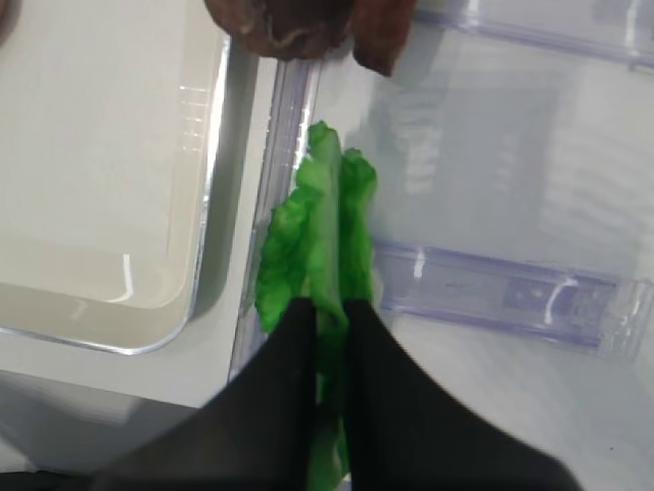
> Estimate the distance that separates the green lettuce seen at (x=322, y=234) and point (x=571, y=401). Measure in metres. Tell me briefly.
Measured in 3D, the distance from the green lettuce seen at (x=322, y=234) to point (x=571, y=401) is 0.19 metres.
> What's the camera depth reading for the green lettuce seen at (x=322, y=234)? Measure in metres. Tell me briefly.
The green lettuce seen at (x=322, y=234) appears at a camera distance of 0.12 metres.
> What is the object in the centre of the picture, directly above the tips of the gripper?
It appears to be a piece of leafy lettuce.
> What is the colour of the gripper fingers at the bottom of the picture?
Black
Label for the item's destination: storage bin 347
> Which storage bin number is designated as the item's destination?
The designated destination is storage bin 347.
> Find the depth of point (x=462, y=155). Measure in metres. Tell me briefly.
In this image, the depth of point (x=462, y=155) is roughly 0.22 metres.
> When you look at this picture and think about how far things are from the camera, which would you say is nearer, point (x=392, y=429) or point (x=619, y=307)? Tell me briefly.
Looking at point (x=392, y=429) and point (x=619, y=307), the camera sits closer to point (x=392, y=429).
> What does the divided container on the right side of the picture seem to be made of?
Clear plastic
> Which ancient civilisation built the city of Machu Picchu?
The Inca civilisation
